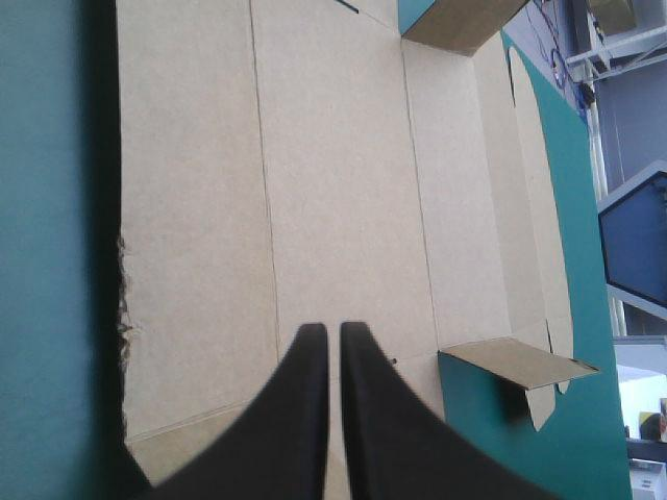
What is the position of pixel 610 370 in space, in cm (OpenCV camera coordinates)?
(40.7, 21.2, 75.6)

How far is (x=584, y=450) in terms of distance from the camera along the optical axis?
0.628 metres

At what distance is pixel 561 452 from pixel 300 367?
590 millimetres

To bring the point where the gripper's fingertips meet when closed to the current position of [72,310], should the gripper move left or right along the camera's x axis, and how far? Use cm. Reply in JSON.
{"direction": "left", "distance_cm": 10.7}

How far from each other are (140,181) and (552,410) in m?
0.520

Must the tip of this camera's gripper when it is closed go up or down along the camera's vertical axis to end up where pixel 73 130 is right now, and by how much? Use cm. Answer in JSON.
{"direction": "up", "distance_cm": 7.3}

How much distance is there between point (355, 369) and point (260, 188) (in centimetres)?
22.2

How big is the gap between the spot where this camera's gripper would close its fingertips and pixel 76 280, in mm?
144

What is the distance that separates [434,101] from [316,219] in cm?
22.1

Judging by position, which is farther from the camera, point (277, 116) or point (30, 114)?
point (277, 116)

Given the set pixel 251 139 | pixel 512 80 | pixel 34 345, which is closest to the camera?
pixel 34 345

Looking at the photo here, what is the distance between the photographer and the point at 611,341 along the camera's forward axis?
78.3cm

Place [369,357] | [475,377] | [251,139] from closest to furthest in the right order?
1. [369,357]
2. [251,139]
3. [475,377]

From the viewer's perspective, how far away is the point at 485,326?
491 millimetres

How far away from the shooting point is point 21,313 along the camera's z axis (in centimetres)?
19.9

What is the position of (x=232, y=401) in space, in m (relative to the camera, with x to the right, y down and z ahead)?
(-0.049, 0.091, 0.265)

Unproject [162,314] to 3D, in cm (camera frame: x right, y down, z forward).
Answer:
(-7.9, 4.2, 24.3)

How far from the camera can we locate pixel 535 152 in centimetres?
67.5

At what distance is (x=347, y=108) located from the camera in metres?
0.386

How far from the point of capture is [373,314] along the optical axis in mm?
366

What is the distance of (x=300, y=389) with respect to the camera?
87mm

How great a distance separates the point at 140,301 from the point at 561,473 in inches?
20.67

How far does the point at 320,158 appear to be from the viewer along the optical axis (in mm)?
352

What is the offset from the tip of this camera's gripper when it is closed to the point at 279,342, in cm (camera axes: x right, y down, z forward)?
(-3.0, 3.6, 17.6)

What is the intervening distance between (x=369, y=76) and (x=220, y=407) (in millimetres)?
278

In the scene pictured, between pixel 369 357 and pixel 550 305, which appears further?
pixel 550 305
